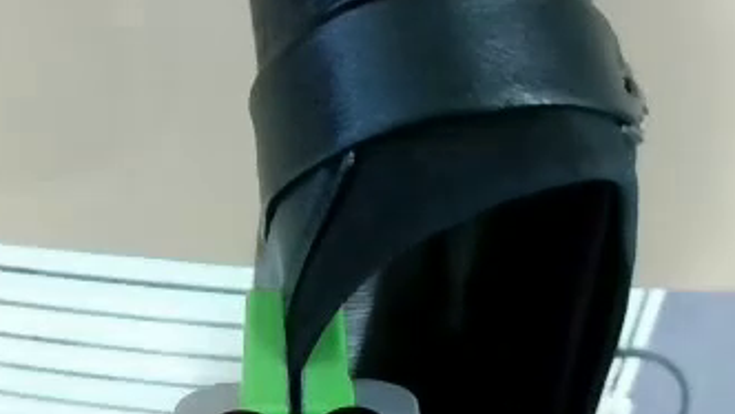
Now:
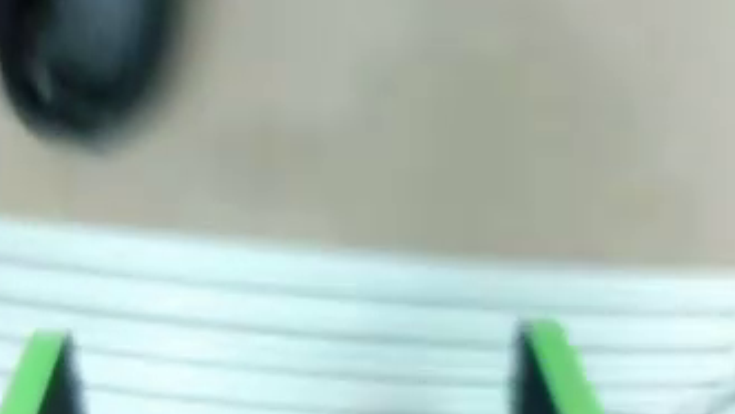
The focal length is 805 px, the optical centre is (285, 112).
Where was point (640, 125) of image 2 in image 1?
hidden
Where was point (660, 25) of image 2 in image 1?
hidden
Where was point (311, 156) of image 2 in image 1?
[41, 164]
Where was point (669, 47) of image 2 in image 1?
hidden
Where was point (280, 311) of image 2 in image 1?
[102, 261]
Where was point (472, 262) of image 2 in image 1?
[215, 264]
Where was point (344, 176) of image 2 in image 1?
[75, 183]
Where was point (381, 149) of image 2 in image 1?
[108, 159]
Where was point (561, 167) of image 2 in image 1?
hidden
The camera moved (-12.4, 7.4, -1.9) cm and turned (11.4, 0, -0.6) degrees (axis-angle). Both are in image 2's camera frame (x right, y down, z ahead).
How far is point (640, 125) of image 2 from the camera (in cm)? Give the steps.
Match in image 1: hidden, so can't triangulate
Depth by eye: about 35.8 cm
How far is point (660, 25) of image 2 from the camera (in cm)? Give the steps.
Match in image 1: hidden, so can't triangulate
Depth by eye: about 34.9 cm
